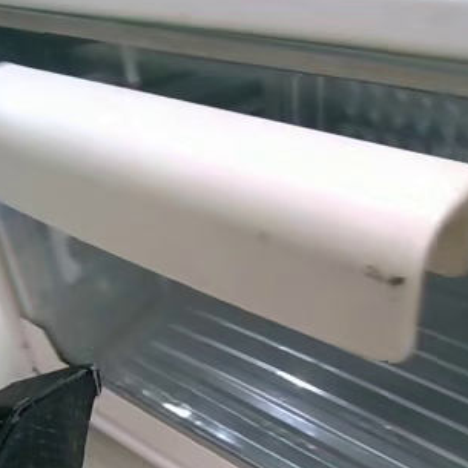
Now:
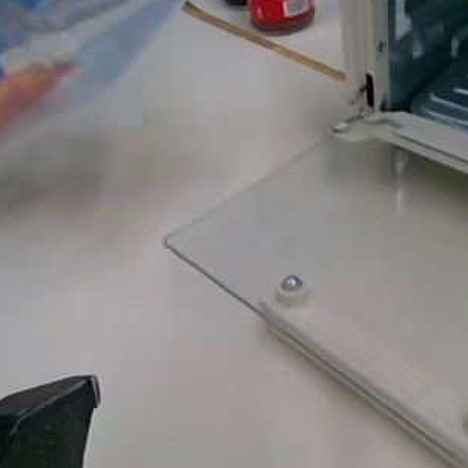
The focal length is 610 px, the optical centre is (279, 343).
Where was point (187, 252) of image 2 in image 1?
out of view
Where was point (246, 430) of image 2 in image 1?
out of view
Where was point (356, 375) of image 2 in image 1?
out of view
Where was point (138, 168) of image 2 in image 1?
out of view
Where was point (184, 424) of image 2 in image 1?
out of view
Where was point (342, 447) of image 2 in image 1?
out of view
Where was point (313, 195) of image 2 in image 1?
out of view
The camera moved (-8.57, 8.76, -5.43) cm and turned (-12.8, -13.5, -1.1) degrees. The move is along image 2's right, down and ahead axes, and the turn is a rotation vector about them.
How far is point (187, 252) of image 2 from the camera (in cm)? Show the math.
In image 1: out of view, so can't triangulate
Depth by eye ~ 32.6 cm
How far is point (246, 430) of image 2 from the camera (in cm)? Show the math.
In image 1: out of view, so can't triangulate
Depth by eye ~ 24.1 cm
